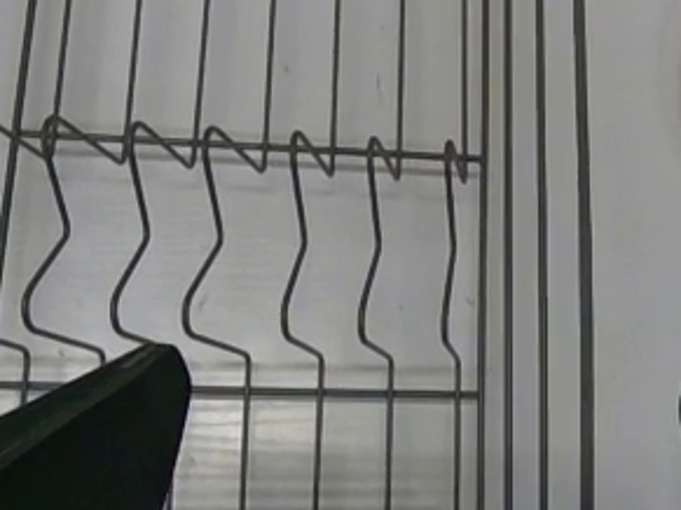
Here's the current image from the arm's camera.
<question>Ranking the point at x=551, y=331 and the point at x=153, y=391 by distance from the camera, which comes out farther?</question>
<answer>point at x=551, y=331</answer>
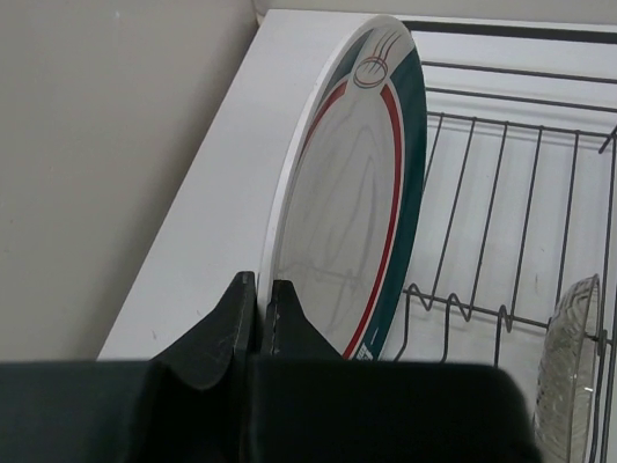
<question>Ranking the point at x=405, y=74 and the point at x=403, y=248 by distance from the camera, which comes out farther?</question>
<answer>point at x=403, y=248</answer>
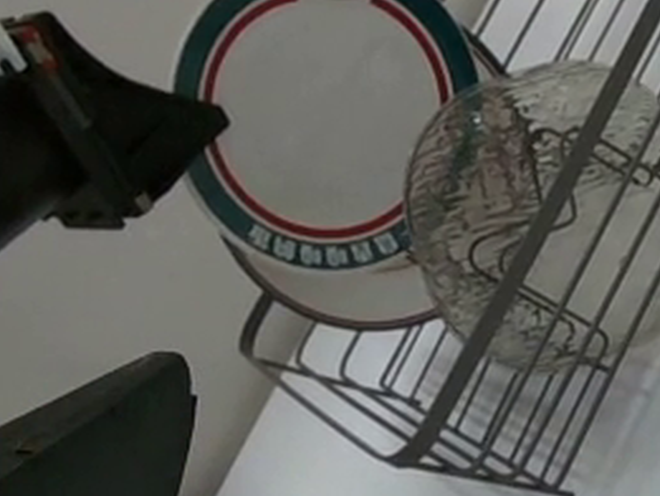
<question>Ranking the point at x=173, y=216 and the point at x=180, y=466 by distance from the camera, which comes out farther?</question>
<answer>point at x=173, y=216</answer>
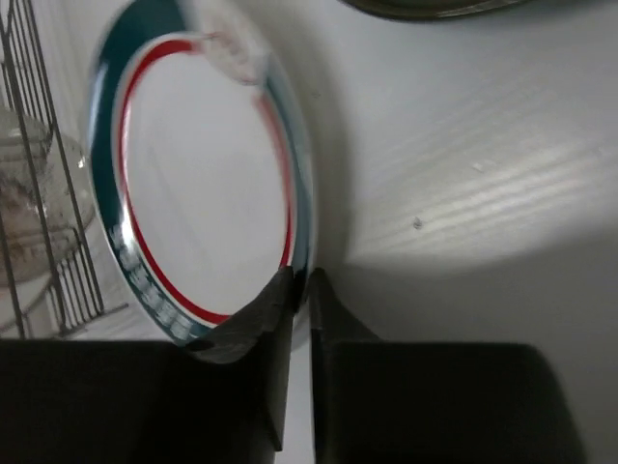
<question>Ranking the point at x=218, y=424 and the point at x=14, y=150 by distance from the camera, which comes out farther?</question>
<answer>point at x=14, y=150</answer>
